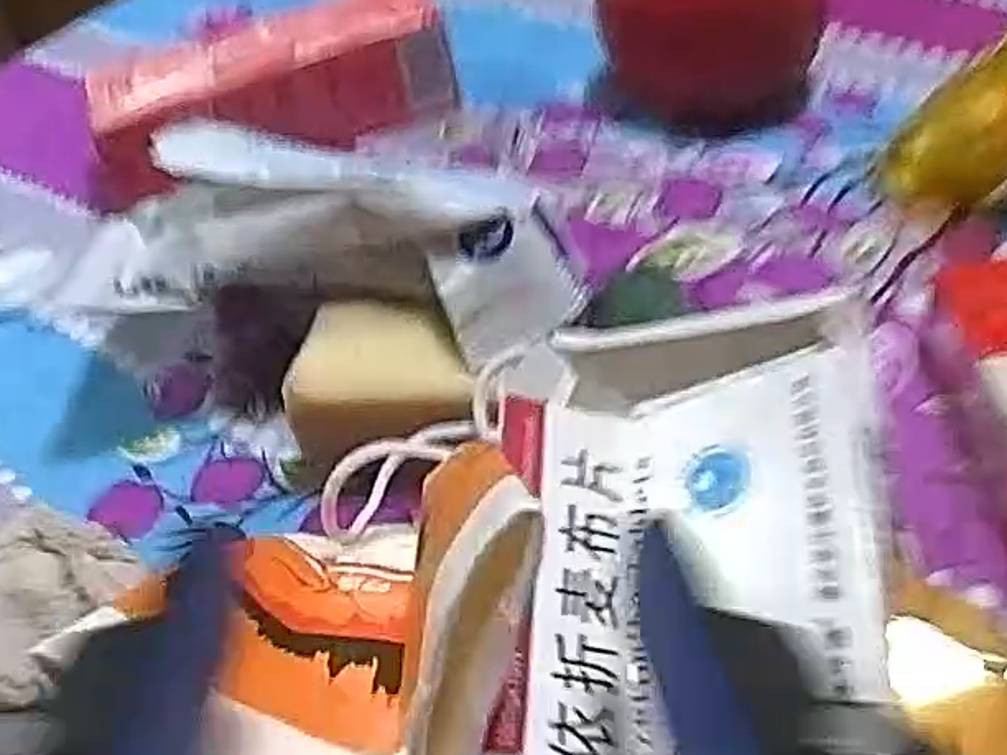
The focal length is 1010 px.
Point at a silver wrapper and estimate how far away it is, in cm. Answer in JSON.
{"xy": [300, 234], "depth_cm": 24.9}
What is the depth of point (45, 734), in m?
0.079
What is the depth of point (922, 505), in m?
0.214
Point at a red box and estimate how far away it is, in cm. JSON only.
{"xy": [267, 78], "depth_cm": 36.1}
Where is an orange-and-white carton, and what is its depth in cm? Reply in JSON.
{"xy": [349, 662], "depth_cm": 14.9}
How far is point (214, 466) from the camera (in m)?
0.263
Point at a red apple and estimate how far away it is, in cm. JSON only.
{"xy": [711, 4], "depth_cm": 32.5}
